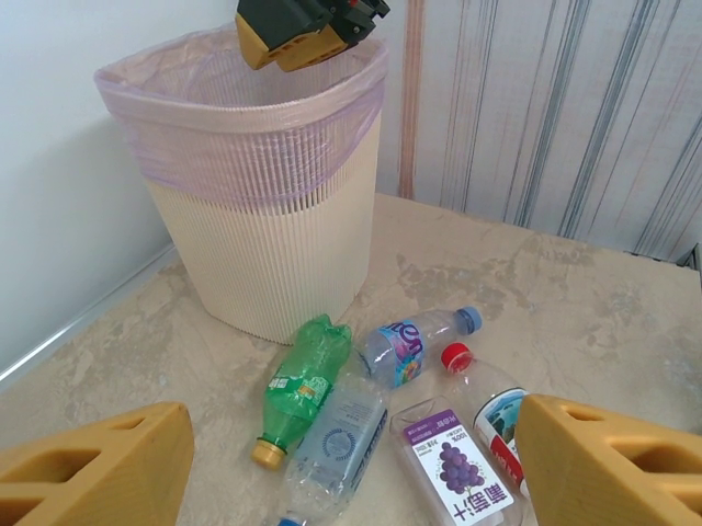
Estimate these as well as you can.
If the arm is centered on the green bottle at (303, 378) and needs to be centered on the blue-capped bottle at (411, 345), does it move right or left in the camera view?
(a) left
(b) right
(b)
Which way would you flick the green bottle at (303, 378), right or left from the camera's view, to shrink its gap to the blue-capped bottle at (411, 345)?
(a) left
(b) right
(b)
